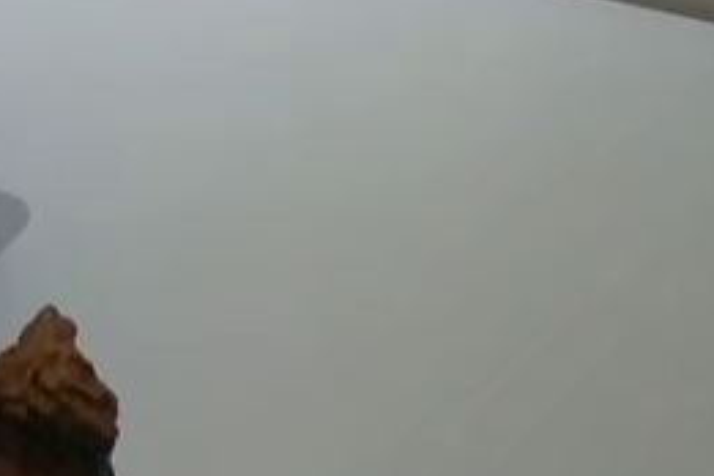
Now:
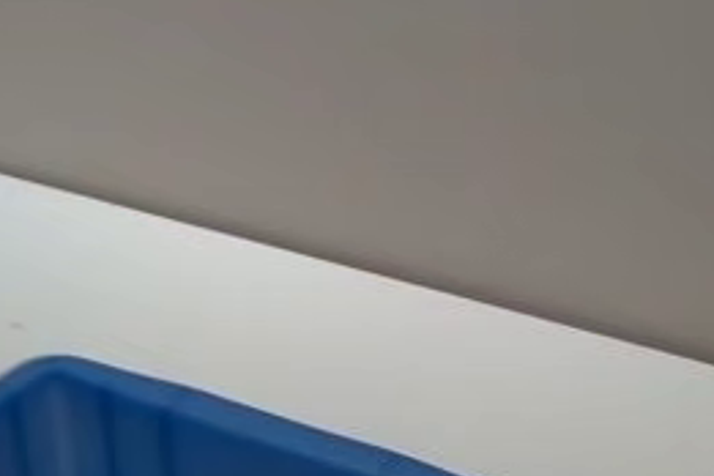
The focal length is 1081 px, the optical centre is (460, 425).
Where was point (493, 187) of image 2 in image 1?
out of view
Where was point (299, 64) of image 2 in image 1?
out of view
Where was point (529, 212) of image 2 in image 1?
out of view
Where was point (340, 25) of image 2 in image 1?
out of view
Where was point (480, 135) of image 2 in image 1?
out of view
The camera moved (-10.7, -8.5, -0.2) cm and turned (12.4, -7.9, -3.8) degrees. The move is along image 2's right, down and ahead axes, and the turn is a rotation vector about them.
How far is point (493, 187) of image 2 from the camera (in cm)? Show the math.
In image 1: out of view, so can't triangulate
Estimated depth ≈ 54.6 cm
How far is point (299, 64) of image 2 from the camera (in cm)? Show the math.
In image 1: out of view, so can't triangulate
Estimated depth ≈ 55.0 cm
